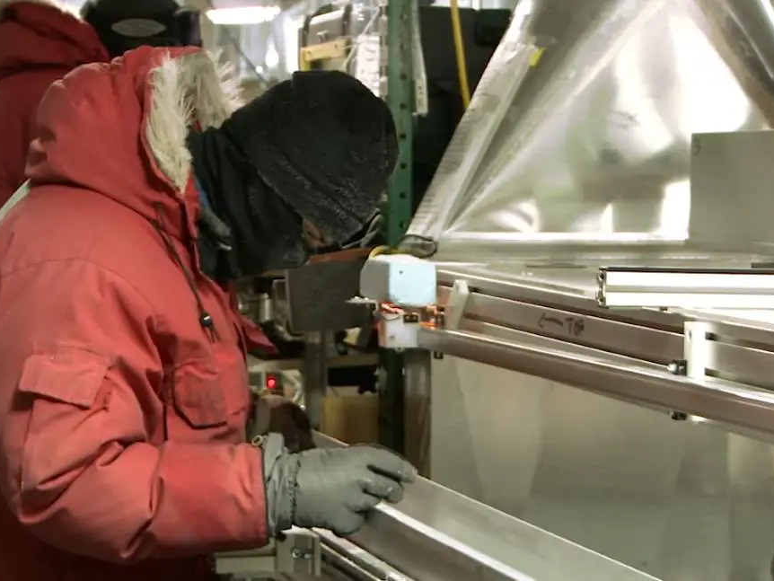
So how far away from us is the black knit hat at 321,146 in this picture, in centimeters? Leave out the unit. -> 257.6
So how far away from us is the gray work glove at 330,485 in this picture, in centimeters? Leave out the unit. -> 240.1
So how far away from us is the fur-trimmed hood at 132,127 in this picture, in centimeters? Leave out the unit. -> 250.6
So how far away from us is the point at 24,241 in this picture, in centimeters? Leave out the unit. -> 239.4
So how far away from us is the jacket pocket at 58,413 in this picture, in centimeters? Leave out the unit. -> 226.9
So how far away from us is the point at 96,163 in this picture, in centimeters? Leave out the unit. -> 248.1
